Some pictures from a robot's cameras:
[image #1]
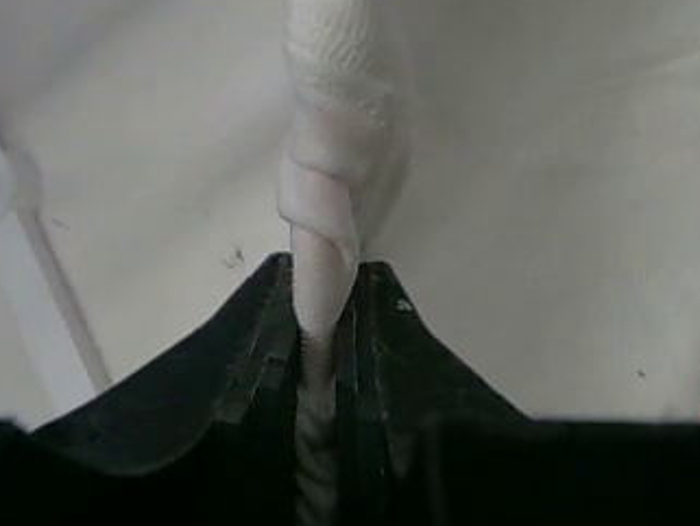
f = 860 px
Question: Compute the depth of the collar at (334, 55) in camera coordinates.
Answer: roughly 4.5 in

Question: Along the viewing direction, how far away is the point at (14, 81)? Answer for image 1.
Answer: roughly 23.1 in

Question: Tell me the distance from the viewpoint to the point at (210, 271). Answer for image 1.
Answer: roughly 20.0 in

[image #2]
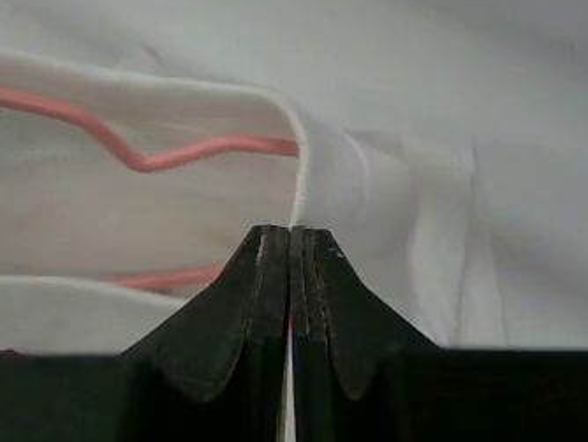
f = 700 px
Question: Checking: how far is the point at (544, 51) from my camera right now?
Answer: roughly 18.5 in

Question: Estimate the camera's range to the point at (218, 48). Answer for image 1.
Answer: roughly 20.8 in

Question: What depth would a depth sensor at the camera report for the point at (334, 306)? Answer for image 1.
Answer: roughly 4.6 in

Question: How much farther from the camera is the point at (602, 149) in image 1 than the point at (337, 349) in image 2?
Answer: 3.9 in

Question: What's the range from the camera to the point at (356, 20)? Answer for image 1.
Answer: roughly 4.5 in

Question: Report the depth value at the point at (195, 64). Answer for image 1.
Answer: roughly 21.0 in

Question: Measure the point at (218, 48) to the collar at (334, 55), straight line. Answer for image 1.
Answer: roughly 17.2 in

